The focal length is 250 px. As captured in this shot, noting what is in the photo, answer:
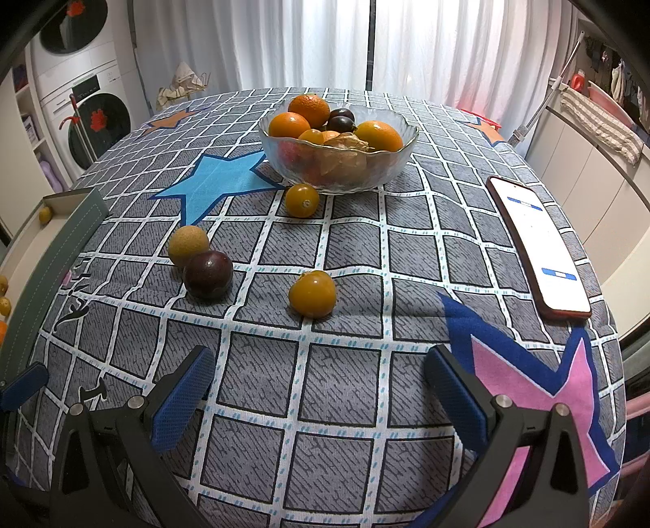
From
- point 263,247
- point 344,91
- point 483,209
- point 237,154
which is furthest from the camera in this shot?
point 344,91

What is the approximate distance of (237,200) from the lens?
0.181 metres

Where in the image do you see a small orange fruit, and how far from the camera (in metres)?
(313, 293), 0.113 metres

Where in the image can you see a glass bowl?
(389, 162)

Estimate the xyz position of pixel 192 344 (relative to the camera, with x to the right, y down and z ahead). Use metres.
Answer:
(-0.065, 0.035, 0.115)

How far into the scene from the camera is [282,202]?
0.585 ft

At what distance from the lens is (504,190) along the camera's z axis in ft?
0.613

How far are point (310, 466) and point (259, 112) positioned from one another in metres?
0.415

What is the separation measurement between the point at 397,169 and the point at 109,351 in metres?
0.229

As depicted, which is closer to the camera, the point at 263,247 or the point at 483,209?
the point at 263,247

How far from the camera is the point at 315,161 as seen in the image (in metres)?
0.146

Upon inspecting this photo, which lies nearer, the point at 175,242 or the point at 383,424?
the point at 383,424

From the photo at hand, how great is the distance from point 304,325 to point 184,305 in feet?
0.229

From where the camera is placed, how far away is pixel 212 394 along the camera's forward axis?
101mm

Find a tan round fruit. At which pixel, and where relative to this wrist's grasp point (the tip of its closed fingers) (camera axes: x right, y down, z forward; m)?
(188, 245), offset (-0.076, -0.055, 0.001)

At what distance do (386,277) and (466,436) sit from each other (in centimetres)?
9.1

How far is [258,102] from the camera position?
1.173ft

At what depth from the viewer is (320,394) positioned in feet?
0.334

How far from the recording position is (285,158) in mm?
153

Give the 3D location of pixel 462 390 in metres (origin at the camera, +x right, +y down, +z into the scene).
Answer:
(0.052, 0.041, 0.072)

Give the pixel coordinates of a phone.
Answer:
(538, 245)

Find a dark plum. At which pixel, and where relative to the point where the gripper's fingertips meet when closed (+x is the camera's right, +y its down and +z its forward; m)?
[208,273], offset (-0.058, -0.038, -0.010)
